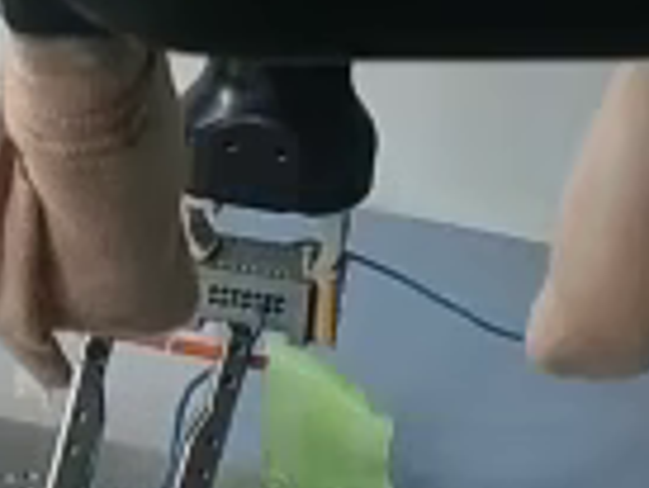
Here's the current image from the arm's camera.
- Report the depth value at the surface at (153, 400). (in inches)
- roughly 42.6 in
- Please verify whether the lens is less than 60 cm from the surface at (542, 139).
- no
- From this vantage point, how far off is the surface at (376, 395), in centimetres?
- roughly 86.8 cm
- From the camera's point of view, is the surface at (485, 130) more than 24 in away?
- yes
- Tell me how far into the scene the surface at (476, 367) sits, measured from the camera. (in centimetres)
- roughly 96.1 cm
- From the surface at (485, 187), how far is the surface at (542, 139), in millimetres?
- roughly 68 mm
